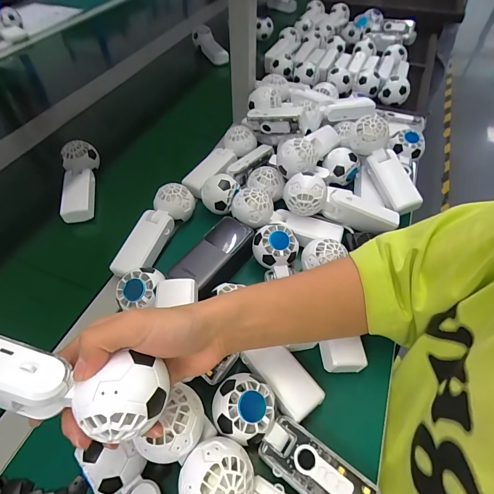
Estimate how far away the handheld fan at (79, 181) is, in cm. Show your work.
Edges: (80, 140), (79, 223)
Physical span ≈ 14.3 cm
Span in pixels = √((80 - 79)² + (223 - 140)²) = 83 px
Focal length ≈ 320 px
Depth = focal length × physical span / span in pixels = 320 × 14.3 / 83 = 55.1 cm
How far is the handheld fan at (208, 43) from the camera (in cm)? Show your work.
Edges: (196, 28), (224, 64)
Physical span ≈ 13.5 cm
Span in pixels = √((224 - 196)² + (64 - 28)²) = 46 px
Depth = focal length × physical span / span in pixels = 320 × 13.5 / 46 = 93.9 cm
